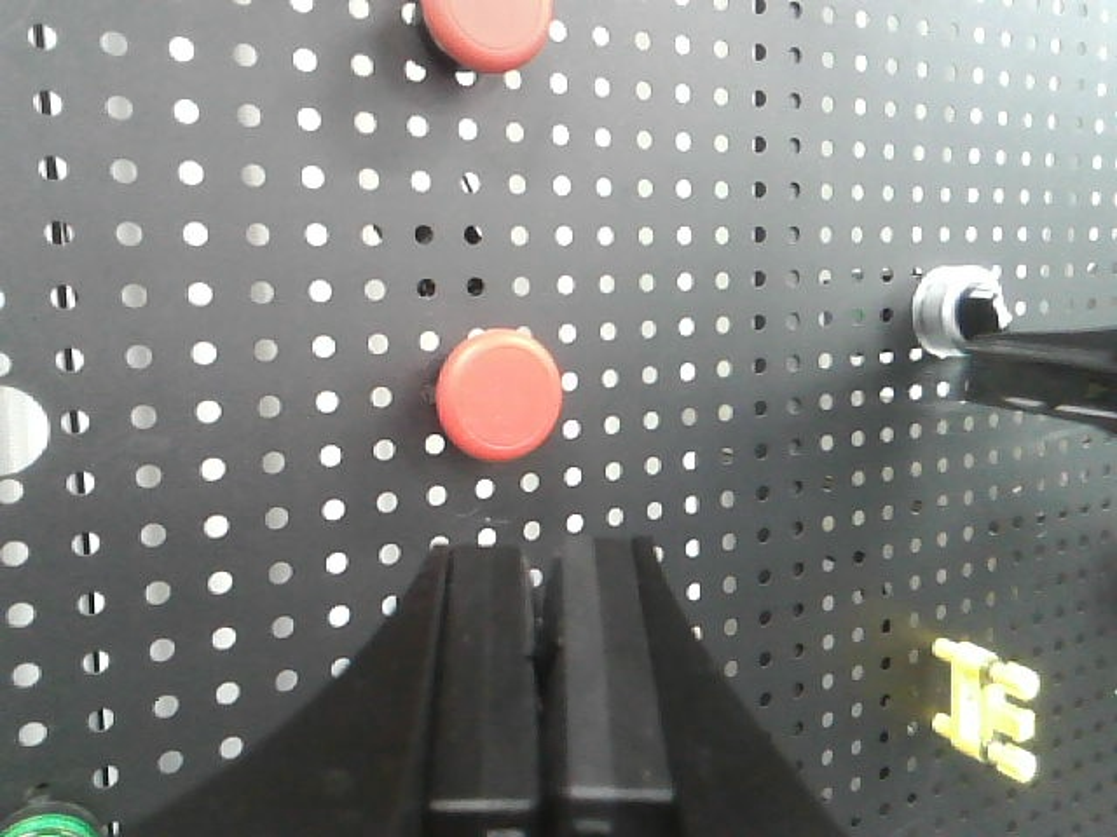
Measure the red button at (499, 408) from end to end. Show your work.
Actual size ≈ 3.9 cm
Opposite edges: (499, 330), (499, 459)
Apparent size = 459 - 330 = 129 px
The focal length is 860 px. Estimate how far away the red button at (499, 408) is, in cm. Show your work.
Distance from the camera = focal length × actual size / apparent size = 860 × 3.9 / 129 = 26.0 cm
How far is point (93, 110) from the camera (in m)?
0.22
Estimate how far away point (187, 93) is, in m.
0.23
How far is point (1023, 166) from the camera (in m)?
0.38
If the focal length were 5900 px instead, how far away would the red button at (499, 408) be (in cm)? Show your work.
Distance from the camera = focal length × actual size / apparent size = 5900 × 3.9 / 129 = 178.4 cm
